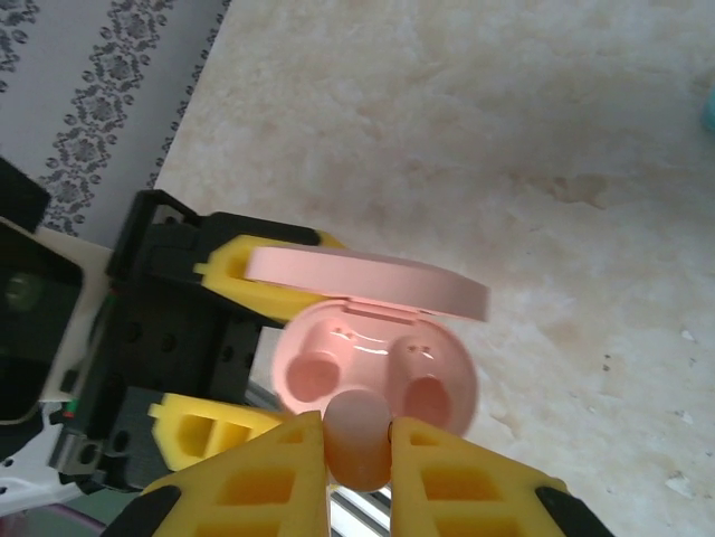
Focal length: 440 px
**Question:** How far is the surface at (170, 206) from me, looking through this camera? Tell me briefly.
**Answer:** The range from the camera to the surface at (170, 206) is 161 mm.

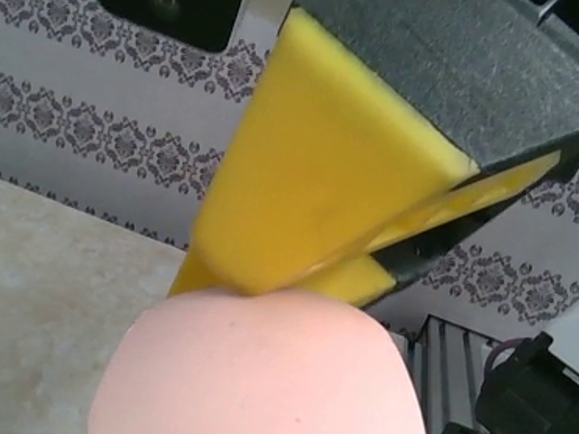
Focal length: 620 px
**Question:** How far is the surface at (515, 130) from me, looking through this camera? Tell me briefly.
**Answer:** The range from the camera to the surface at (515, 130) is 90 mm.

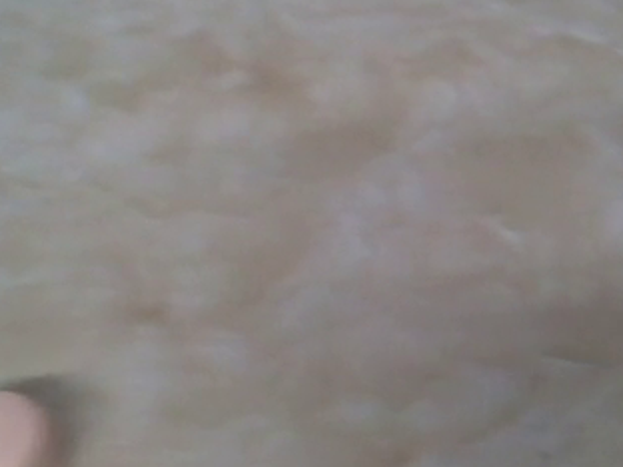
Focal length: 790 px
**Question:** How far is the surface at (270, 10) from me, looking through this camera? Tell me briefly.
**Answer:** The range from the camera to the surface at (270, 10) is 424 mm.

